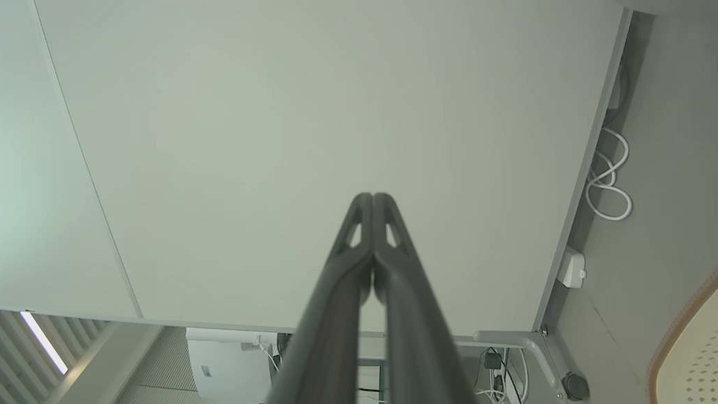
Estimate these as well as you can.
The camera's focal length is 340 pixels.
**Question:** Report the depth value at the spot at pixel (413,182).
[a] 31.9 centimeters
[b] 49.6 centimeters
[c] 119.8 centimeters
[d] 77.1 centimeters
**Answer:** [d] 77.1 centimeters

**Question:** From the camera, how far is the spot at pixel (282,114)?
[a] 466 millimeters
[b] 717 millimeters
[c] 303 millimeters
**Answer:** [b] 717 millimeters

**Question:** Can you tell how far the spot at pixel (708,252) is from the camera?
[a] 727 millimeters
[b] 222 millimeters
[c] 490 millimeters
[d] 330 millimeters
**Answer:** [c] 490 millimeters

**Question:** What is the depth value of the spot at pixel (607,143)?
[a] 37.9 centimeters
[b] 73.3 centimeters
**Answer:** [b] 73.3 centimeters

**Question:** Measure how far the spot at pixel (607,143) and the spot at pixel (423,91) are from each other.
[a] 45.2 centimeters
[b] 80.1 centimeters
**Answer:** [a] 45.2 centimeters

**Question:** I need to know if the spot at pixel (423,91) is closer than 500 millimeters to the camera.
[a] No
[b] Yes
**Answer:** [a] No

